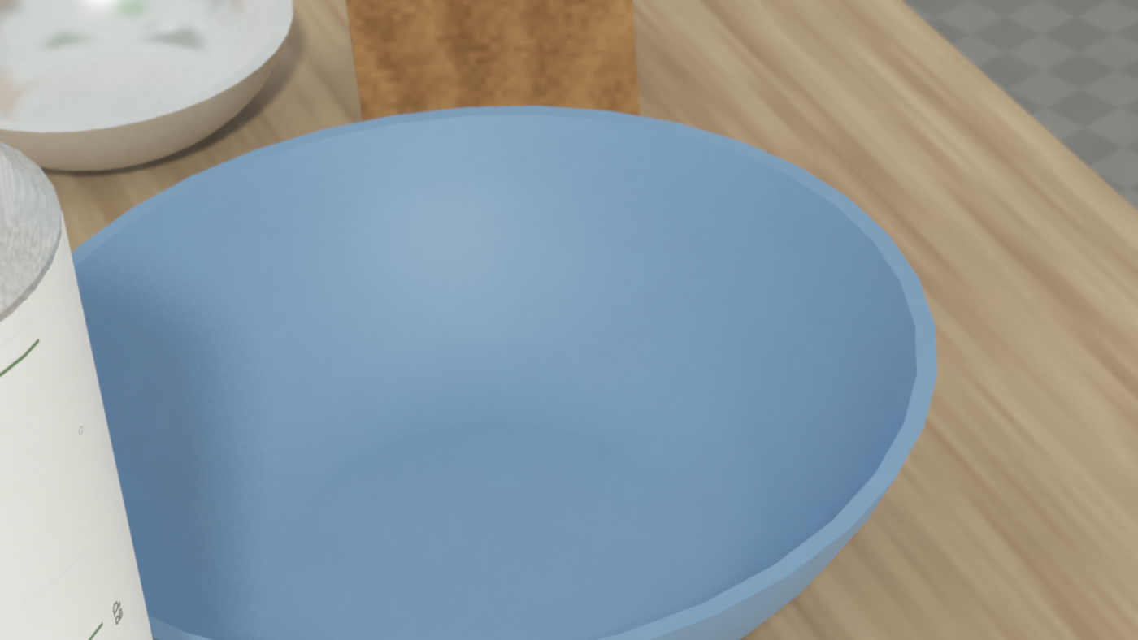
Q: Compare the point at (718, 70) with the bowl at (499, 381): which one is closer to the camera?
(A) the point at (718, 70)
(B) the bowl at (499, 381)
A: B
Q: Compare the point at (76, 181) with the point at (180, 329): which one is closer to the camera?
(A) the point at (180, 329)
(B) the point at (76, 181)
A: A
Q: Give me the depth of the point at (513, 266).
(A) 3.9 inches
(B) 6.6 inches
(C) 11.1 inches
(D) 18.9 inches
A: D
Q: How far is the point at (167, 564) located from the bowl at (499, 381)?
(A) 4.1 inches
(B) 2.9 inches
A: B
